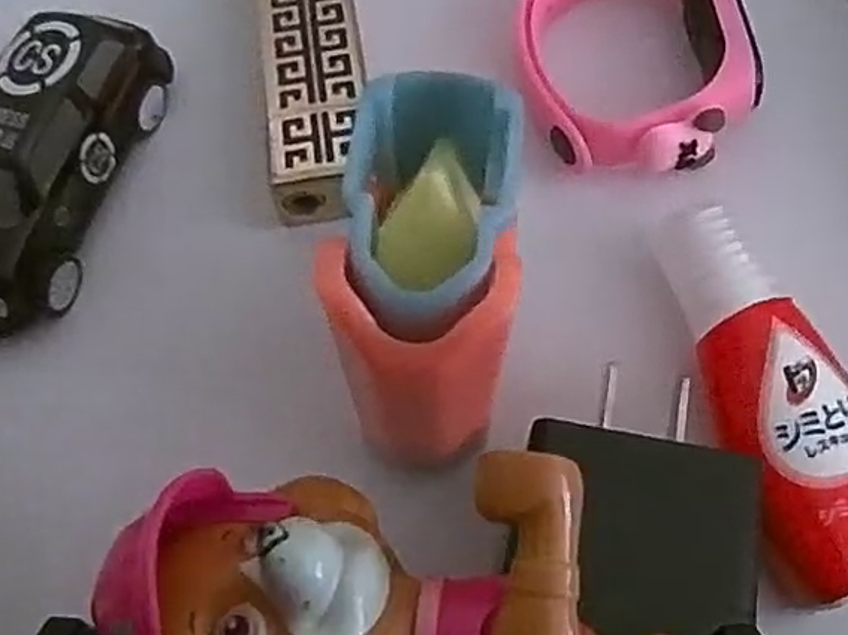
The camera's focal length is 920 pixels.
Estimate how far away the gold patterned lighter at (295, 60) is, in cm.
18.4
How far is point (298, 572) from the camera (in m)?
0.100
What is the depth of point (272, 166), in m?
0.168
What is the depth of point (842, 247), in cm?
17.5
